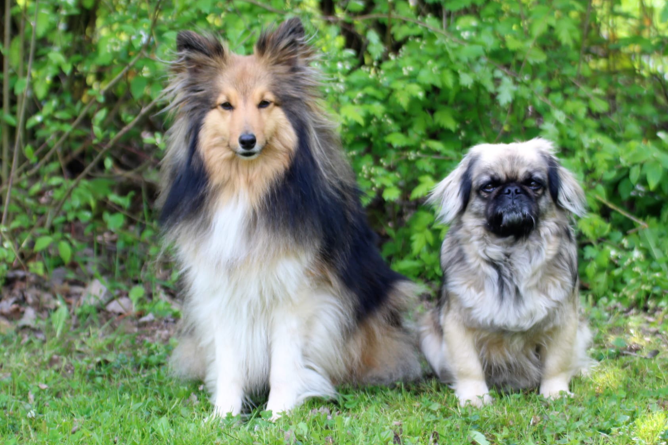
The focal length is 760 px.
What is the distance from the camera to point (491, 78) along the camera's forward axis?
15.9 ft

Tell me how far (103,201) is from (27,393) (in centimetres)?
260

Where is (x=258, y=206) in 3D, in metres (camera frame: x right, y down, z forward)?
(-0.35, -0.07, 3.58)

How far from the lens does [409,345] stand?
4.14 m

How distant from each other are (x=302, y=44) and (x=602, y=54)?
3.64 metres

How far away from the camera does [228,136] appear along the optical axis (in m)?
3.49

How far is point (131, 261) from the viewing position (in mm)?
5848

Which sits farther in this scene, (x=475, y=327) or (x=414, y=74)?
(x=414, y=74)

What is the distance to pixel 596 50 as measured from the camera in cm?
637

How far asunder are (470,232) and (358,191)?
2.12ft

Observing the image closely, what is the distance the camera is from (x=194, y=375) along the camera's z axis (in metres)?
4.14

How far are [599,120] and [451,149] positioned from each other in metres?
1.47

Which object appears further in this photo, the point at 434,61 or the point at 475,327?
the point at 434,61

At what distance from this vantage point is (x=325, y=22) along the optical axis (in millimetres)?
5485

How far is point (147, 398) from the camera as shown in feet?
13.0

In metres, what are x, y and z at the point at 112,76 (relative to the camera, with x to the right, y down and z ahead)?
(-1.67, -1.10, 5.76)

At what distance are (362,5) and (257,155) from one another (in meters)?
1.91

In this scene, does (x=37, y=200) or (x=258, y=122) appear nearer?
(x=258, y=122)

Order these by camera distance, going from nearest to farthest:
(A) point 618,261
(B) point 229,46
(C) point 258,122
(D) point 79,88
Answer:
(C) point 258,122 < (B) point 229,46 < (A) point 618,261 < (D) point 79,88

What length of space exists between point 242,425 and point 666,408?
1878 mm

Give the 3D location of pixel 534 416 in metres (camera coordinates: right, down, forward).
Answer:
(0.89, 0.86, 3.39)

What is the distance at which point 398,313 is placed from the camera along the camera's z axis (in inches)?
165

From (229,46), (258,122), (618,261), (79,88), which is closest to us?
(258,122)
